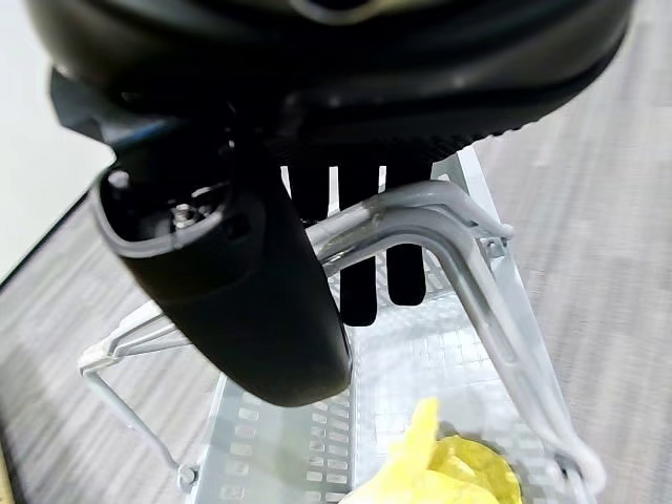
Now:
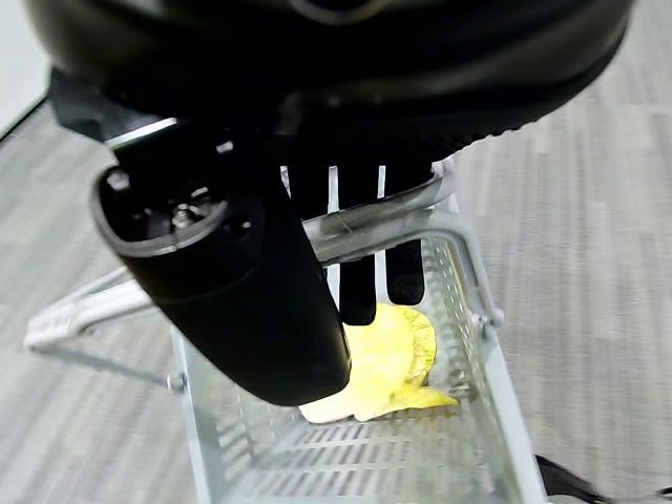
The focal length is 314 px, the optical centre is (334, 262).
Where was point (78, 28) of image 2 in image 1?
on the gripper
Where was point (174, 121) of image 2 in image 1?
on the gripper
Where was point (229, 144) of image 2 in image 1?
on the gripper
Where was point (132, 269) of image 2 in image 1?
on the gripper
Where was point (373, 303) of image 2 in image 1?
on the gripper
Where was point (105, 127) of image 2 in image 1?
on the gripper
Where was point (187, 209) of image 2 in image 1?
on the gripper
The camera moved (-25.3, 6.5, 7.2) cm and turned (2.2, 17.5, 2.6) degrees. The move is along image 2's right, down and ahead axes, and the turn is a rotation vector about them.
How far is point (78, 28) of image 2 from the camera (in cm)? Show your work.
Match in image 1: it moves with the camera, so can't triangulate
Depth ~ 4.1 cm
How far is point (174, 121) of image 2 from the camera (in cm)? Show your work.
Match in image 1: it moves with the camera, so can't triangulate
Depth ~ 5.1 cm
